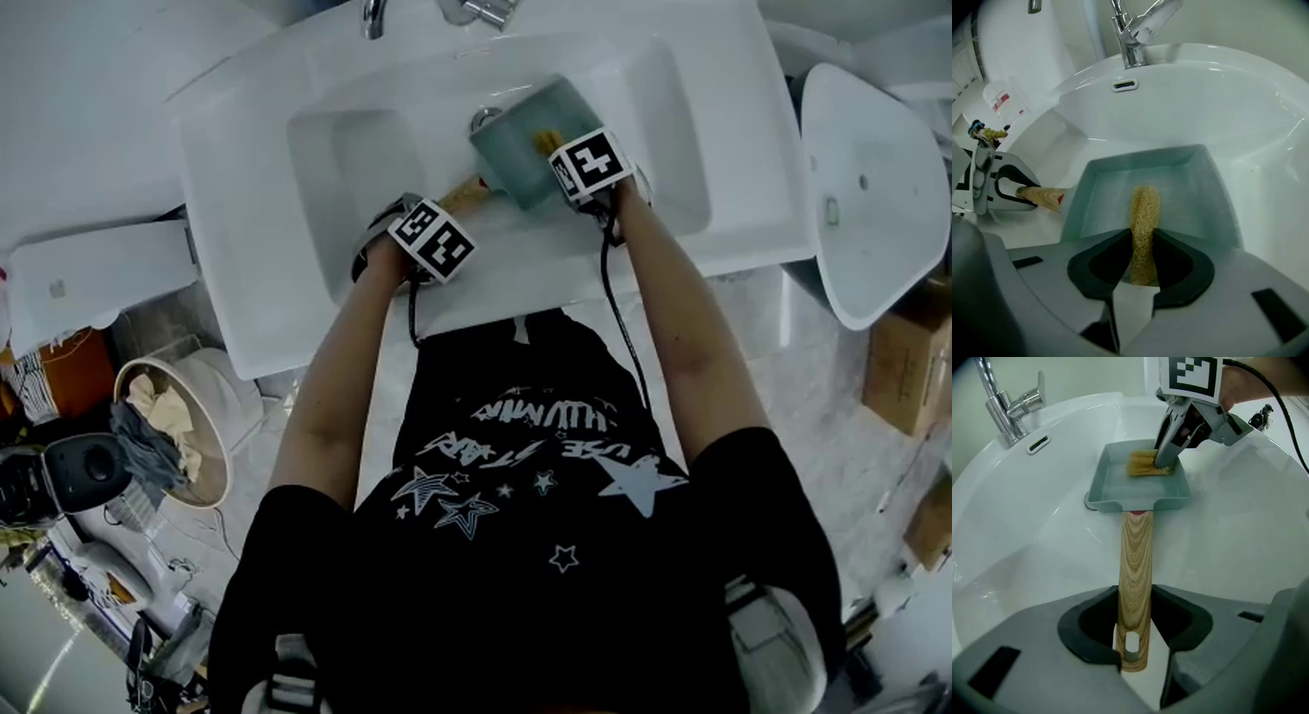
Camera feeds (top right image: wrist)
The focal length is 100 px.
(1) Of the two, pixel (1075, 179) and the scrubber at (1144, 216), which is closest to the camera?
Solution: the scrubber at (1144, 216)
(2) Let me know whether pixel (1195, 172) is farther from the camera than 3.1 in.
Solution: yep
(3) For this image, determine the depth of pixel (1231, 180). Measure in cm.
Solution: 11.5 cm
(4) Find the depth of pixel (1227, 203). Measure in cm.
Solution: 7.8 cm
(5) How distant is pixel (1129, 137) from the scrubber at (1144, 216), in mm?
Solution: 167 mm
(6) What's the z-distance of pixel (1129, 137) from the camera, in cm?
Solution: 21.1 cm
